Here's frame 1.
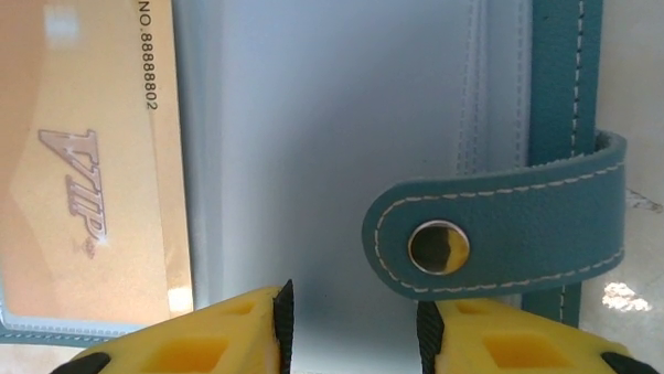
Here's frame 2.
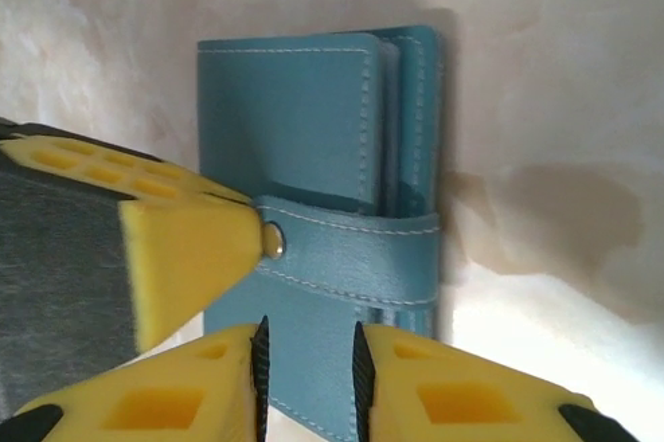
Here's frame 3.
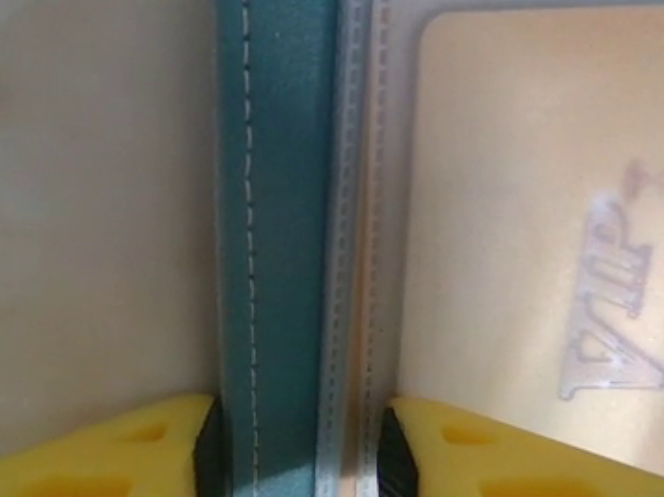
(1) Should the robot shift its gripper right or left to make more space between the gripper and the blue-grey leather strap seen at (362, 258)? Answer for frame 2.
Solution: left
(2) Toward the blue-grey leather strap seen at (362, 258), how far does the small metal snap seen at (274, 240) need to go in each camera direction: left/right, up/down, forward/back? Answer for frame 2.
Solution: 21 mm to the right, 1 mm down and 15 mm back
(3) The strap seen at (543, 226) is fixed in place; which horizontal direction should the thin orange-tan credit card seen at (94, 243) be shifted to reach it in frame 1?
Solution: right
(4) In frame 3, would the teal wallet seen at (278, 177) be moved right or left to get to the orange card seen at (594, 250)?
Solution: right
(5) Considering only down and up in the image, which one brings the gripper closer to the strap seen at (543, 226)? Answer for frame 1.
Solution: up
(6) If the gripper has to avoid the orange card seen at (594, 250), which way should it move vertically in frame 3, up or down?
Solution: down
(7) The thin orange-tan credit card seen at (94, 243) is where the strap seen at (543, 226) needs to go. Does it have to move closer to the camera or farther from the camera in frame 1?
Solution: farther
